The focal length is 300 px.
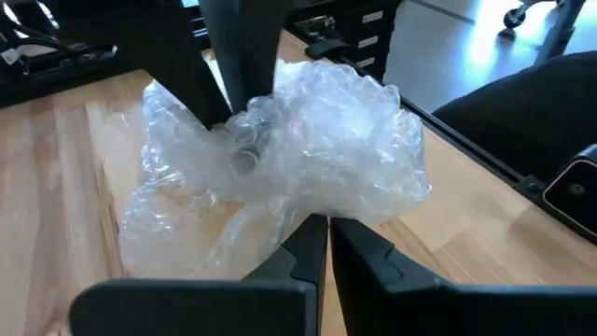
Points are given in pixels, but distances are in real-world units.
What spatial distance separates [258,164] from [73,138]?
289 millimetres

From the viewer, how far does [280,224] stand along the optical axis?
4.47 inches

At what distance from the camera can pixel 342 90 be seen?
121mm

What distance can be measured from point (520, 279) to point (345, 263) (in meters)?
0.17

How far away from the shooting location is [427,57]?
1668 millimetres

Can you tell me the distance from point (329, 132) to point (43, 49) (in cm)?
44.1

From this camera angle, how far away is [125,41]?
77 millimetres

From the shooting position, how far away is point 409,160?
11.3 centimetres

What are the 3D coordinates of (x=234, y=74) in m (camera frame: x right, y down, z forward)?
(-0.025, -0.036, 0.112)

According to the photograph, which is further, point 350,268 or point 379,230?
point 379,230

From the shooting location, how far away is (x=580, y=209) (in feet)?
0.66

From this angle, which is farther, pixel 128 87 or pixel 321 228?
pixel 128 87

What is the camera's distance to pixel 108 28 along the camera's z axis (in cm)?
7.4

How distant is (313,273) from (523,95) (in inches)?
24.72

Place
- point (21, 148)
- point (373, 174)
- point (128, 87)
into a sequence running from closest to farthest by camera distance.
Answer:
point (373, 174) → point (21, 148) → point (128, 87)

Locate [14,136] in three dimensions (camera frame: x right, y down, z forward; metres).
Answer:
(-0.297, -0.036, 0.310)

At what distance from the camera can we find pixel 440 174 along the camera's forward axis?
25.3cm
